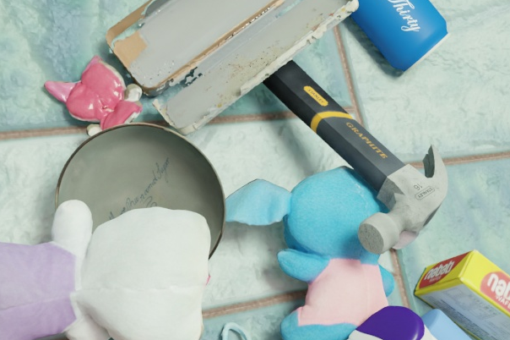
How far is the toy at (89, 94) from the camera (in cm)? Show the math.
Edge pixels: (44, 84), (142, 109)
Physical span ≈ 9.5 cm
Apparent span = √((142 - 44)² + (109 - 84)²) = 101 px
Focal length ≈ 770 px
Depth = focal length × physical span / apparent span = 770 × 9.5 / 101 = 72.4 cm
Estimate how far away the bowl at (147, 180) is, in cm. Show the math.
Edge pixels: (58, 176), (225, 216)
Physical span ≈ 15.6 cm
Apparent span = √((225 - 58)² + (216 - 176)²) = 172 px
Depth = focal length × physical span / apparent span = 770 × 15.6 / 172 = 69.8 cm
